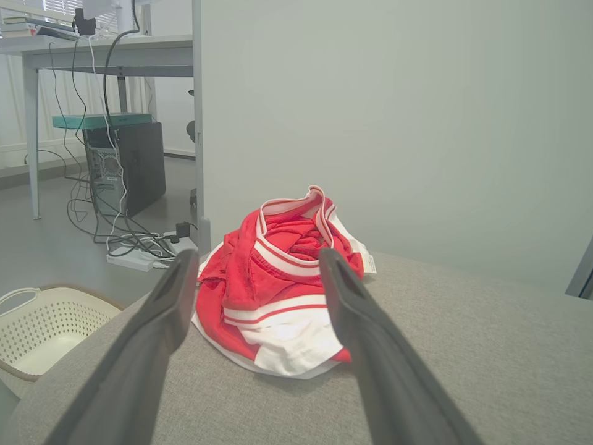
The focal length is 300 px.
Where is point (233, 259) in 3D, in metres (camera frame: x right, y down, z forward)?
(-0.065, 0.037, 0.306)

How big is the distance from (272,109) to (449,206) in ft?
1.559

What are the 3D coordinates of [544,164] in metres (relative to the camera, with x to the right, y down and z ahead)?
(0.492, -0.116, 0.647)

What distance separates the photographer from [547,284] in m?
0.705

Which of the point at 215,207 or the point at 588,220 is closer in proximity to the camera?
the point at 588,220

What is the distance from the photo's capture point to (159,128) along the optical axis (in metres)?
1.689

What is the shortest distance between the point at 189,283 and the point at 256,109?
2.502 ft

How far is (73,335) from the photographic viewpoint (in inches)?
26.61

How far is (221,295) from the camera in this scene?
1.032 feet

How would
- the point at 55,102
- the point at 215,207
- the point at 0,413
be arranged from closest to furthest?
the point at 0,413
the point at 215,207
the point at 55,102

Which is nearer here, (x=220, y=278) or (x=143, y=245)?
(x=220, y=278)

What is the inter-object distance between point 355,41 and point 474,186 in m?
0.406

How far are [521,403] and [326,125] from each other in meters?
0.634

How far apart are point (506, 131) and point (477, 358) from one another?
1.761 ft

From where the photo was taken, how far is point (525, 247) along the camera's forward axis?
0.698 m

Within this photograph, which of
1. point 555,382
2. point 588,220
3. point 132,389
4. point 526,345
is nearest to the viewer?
point 132,389

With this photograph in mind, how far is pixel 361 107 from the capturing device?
714mm

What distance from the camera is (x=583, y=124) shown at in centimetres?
61.0

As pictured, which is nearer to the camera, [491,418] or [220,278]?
[491,418]

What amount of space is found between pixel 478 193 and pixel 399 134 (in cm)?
21.2

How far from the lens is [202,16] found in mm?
748

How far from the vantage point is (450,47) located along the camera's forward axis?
25.09 inches

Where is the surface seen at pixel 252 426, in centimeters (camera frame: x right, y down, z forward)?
(-3.2, 15.0, 21.4)
